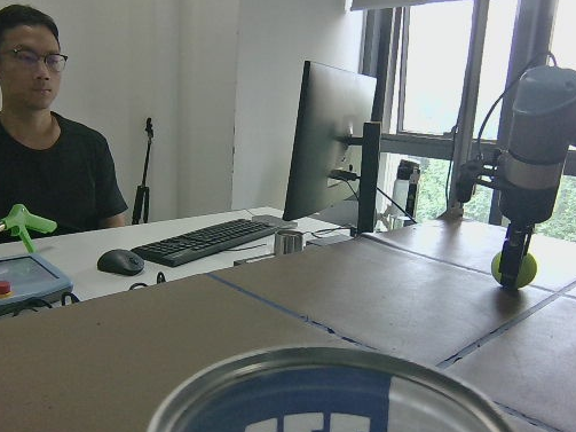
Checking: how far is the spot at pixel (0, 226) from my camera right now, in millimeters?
1094 millimeters
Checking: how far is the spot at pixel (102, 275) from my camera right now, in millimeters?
1081 millimeters
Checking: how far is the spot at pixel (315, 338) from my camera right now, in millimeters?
637 millimeters
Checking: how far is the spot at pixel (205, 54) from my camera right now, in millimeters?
2409 millimeters
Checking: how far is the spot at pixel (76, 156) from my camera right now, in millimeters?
1496 millimeters
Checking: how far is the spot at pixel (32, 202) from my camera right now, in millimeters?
1402 millimeters
